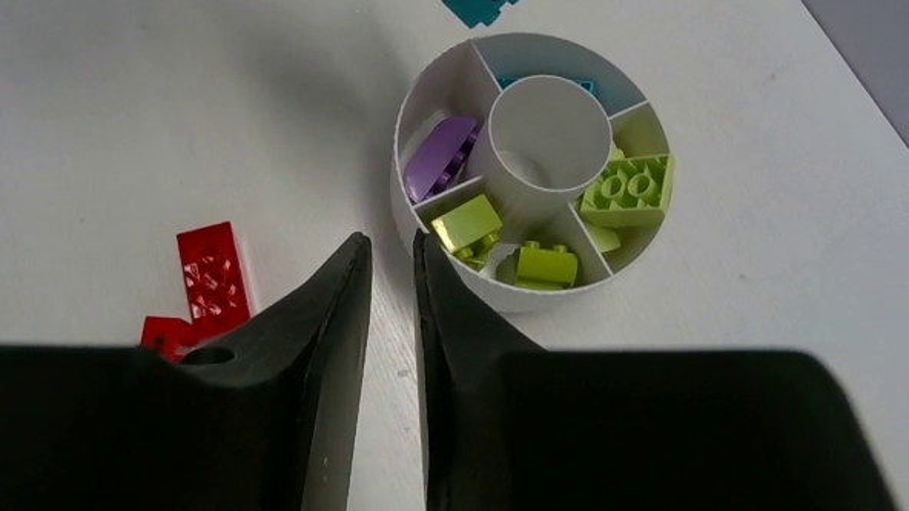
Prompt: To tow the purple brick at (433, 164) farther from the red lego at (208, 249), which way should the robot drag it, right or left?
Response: right

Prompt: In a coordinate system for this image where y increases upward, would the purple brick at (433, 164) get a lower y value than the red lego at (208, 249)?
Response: no

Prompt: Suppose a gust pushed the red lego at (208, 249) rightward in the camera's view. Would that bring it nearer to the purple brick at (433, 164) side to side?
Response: yes

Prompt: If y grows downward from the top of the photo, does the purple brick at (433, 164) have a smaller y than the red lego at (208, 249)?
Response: yes

